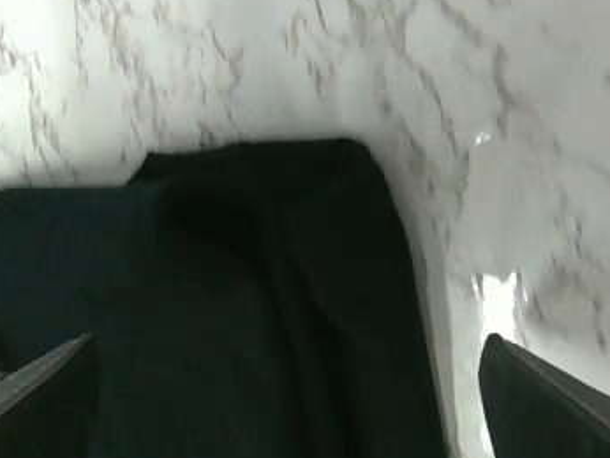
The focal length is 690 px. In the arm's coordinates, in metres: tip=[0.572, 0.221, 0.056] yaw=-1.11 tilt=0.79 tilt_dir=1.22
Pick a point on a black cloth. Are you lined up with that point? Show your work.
Black cloth: at (207, 444)
Spot straight below the gripper: (343, 320)
Offset right in the picture ≈ -0.039 m
Offset up in the picture ≈ -0.044 m
Picture right, in the arm's axes = (cos(yaw), sin(yaw)) = (cos(-1.11), sin(-1.11)) = (0.445, -0.896)
Picture up, in the arm's axes = (-sin(yaw), cos(yaw)) = (0.896, 0.445)
Move = offset right · picture right + offset up · picture up = -0.039 · (0.445, -0.896) + (-0.044) · (0.896, 0.445) = (-0.057, 0.015) m
New position = tip + move = (0.572, 0.221) + (-0.057, 0.015) = (0.515, 0.236) m
Distance to move = √((-0.057)² + 0.015²) = 0.059 m
Lined up (within 0.02 m)? 0.059 ≥ 0.02, so no
